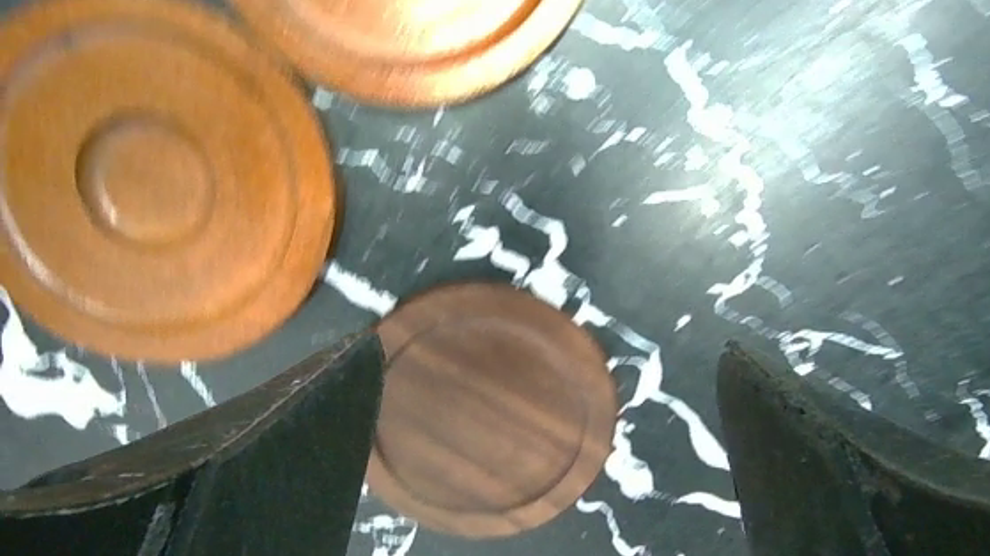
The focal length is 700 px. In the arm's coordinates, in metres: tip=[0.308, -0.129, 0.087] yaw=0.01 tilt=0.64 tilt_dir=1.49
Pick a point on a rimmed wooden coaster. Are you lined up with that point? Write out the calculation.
Rimmed wooden coaster: at (498, 417)
Where the gripper would land if lowered straight down: (534, 273)
Error right in the image ≈ -0.012 m
Error up in the image ≈ -0.046 m
Image right, in the arm's axes = (cos(yaw), sin(yaw)) = (cos(0.01), sin(0.01)) = (1.000, 0.010)
Image up, in the arm's axes = (-sin(yaw), cos(yaw)) = (-0.010, 1.000)
Move = error right * image right + error up * image up = -0.012 * (1.000, 0.010) + (-0.046) * (-0.010, 1.000) = (-0.012, -0.046) m
Goal = tip + move = (0.308, -0.129) + (-0.012, -0.046) = (0.296, -0.175) m
Length of the move = sqrt((-0.012)^2 + (-0.046)^2) = 0.048 m
Lined up (within 0.02 m)? 0.048 >= 0.02, so no
